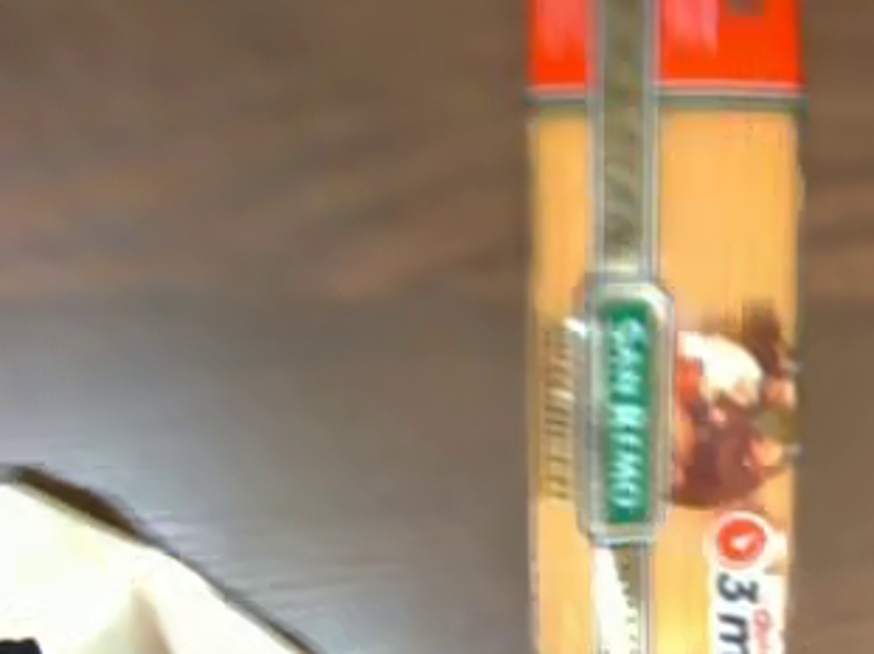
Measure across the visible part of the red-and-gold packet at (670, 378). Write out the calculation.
Actual span ≈ 7.8 cm
Endpoints: (532, 378), (793, 378)
Span in pixels = 793 - 532 = 261 px
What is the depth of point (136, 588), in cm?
28.6
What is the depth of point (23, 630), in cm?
27.8
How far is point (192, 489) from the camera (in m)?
0.288
